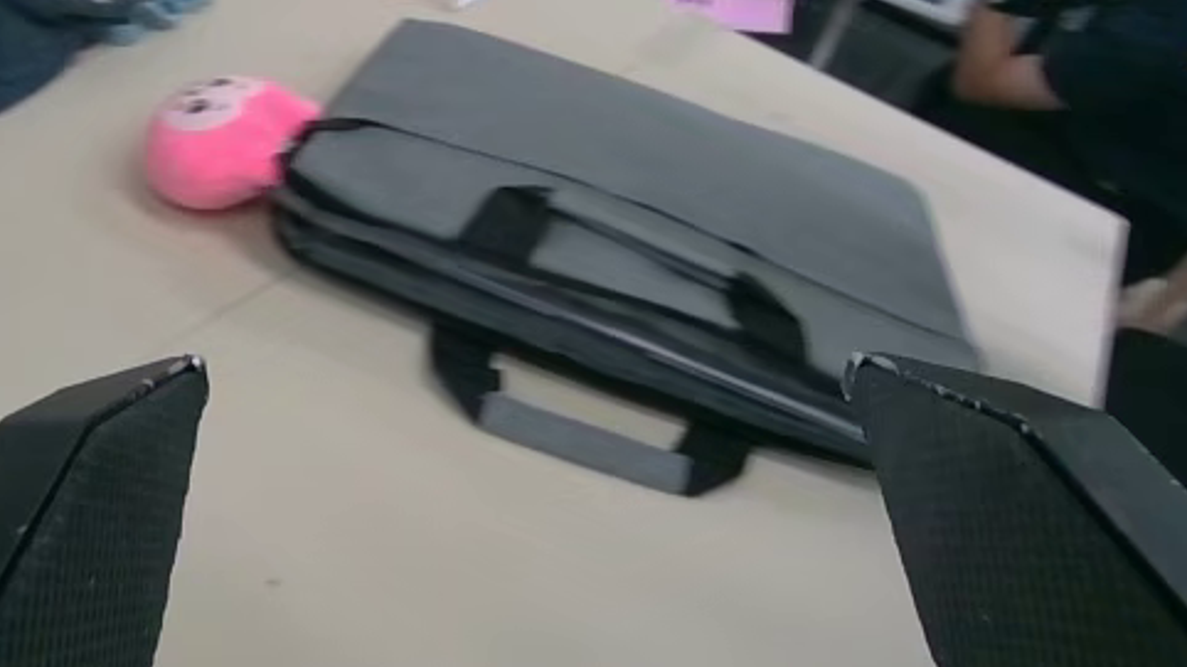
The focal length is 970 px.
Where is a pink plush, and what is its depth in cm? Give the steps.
Pixel: (220, 136)
Opposite edges: (146, 143), (289, 143)
Span in the image = 289 - 146 = 143 px
Real span ≈ 7.5 cm
Depth = focal length · real span / span in the image = 970 · 7.5 / 143 = 50.9 cm
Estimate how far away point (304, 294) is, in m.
0.490
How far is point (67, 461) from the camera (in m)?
0.071
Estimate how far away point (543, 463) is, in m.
0.435
